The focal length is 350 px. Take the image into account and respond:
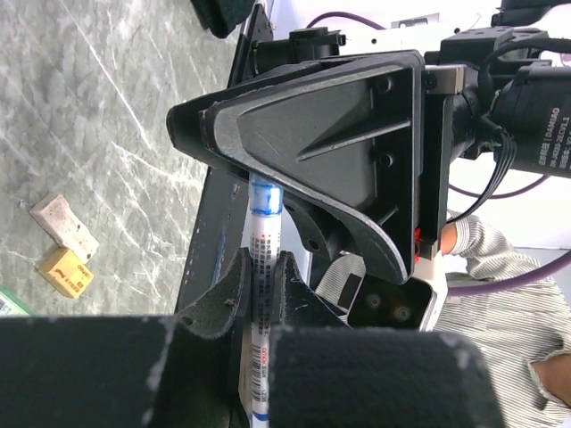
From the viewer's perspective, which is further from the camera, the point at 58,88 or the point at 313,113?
the point at 58,88

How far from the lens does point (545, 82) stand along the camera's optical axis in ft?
0.552

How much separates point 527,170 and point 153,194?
0.312 meters

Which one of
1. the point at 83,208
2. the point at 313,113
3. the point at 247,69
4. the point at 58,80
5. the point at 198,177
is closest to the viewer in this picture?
the point at 313,113

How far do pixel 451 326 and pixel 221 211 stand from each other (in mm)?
667

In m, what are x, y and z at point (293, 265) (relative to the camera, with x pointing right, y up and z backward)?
(0.003, -0.017, -0.123)

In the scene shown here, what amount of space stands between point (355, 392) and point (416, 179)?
127 millimetres

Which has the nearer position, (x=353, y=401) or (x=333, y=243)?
(x=353, y=401)

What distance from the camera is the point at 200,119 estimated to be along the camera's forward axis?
0.326 ft

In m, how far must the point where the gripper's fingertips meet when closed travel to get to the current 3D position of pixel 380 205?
0.053

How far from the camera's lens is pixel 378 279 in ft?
0.674

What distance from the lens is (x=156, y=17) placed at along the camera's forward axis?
0.347m

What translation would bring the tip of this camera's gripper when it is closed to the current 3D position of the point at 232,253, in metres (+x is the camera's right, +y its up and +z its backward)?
(-0.070, -0.037, -0.361)

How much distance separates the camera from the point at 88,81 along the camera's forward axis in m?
0.276

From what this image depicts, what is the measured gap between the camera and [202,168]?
1.431ft

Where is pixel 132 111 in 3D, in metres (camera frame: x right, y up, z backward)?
(-0.141, 0.098, -0.322)

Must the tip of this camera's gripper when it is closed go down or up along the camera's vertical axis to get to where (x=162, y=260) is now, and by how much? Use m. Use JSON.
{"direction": "down", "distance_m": 0.030}

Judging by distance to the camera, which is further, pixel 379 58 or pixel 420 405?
pixel 379 58

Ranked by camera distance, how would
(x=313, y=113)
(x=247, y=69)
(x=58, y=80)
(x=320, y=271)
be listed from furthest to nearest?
(x=320, y=271), (x=247, y=69), (x=58, y=80), (x=313, y=113)

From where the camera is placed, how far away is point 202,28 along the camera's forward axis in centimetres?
42.5

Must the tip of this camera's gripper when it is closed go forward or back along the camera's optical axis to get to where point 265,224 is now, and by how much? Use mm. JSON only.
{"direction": "back", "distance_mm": 24}

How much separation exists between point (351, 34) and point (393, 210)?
16.34 inches

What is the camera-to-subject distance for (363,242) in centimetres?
15.4

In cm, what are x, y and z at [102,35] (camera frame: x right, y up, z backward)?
(-15.1, 15.0, -28.6)

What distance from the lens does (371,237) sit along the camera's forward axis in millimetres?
146

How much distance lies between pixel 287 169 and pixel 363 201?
0.152 feet

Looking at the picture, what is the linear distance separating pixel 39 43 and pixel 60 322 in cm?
28.2
